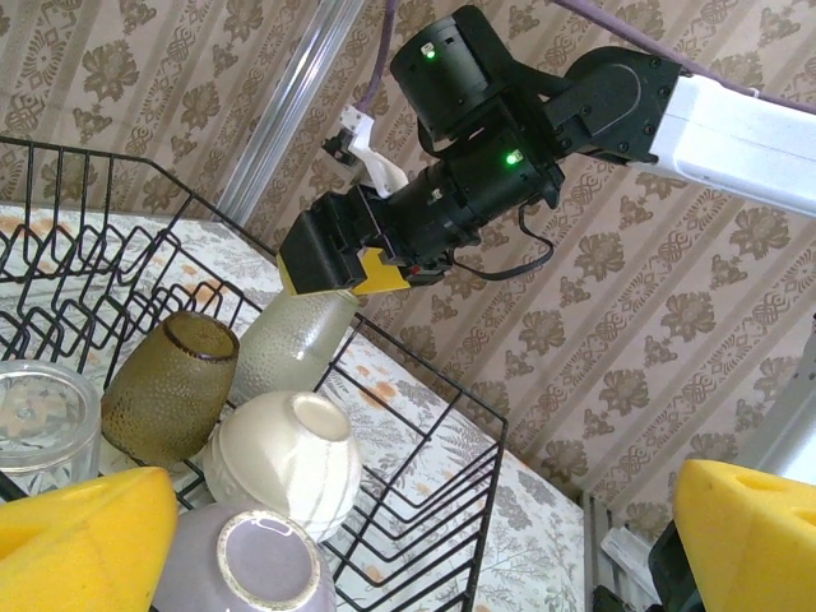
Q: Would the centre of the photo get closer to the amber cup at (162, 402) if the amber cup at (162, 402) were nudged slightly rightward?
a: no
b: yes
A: b
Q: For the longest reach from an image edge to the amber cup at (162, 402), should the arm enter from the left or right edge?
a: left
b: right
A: b
